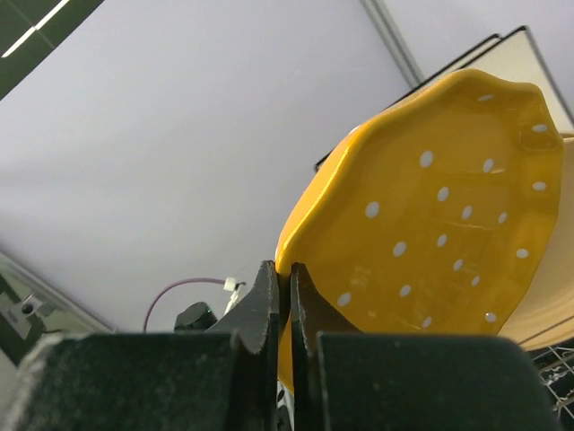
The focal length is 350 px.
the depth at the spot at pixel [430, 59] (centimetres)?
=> 74.7 cm
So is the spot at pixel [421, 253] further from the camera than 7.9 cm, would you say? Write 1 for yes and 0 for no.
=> 1
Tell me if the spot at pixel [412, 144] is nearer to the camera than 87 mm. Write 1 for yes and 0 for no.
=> 0
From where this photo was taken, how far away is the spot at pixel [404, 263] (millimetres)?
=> 181 mm
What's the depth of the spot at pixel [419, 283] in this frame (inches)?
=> 7.5 in
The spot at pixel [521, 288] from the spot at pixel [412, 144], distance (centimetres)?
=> 12.8 cm
